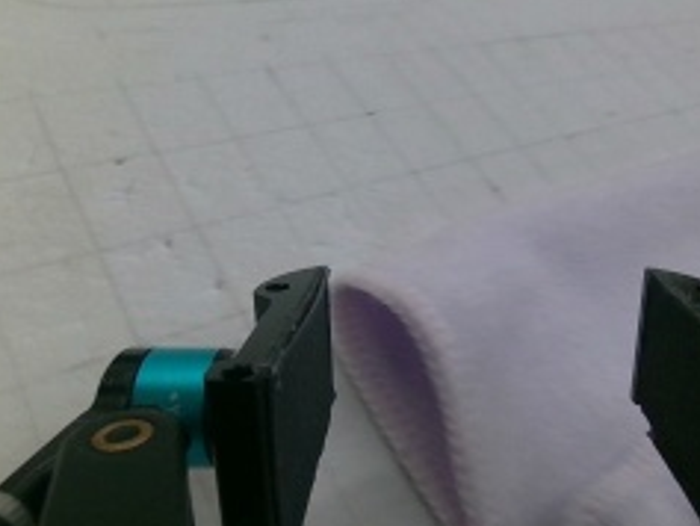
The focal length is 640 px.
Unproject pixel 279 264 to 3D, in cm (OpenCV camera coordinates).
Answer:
(-1.5, 0.0, 14.2)

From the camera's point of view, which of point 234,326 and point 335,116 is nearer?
point 234,326

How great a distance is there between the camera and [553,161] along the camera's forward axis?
0.19 meters

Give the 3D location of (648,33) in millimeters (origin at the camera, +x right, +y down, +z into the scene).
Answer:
(126, -97, 260)

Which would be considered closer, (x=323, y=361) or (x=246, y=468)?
(x=246, y=468)

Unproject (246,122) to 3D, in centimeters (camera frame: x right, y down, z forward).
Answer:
(-2.6, -3.6, 16.9)

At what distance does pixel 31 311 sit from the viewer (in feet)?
0.41

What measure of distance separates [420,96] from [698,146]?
0.10 metres

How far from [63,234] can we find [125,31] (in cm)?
7.2

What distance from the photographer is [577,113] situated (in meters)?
0.21

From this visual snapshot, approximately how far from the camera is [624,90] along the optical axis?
0.23 m

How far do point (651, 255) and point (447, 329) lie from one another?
93mm

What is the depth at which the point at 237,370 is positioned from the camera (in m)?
0.07

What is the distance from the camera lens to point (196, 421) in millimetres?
78

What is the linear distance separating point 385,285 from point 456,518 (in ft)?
0.14

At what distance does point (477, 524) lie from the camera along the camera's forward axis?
10.9cm

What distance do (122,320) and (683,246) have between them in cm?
15.0

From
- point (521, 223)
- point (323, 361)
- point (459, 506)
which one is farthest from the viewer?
point (521, 223)

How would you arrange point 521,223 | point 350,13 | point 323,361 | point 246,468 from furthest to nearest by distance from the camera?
point 350,13
point 521,223
point 323,361
point 246,468

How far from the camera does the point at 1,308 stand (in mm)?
123

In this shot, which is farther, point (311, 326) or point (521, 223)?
point (521, 223)

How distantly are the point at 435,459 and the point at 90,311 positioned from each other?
7.0 cm

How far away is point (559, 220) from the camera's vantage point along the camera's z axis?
16.4 cm
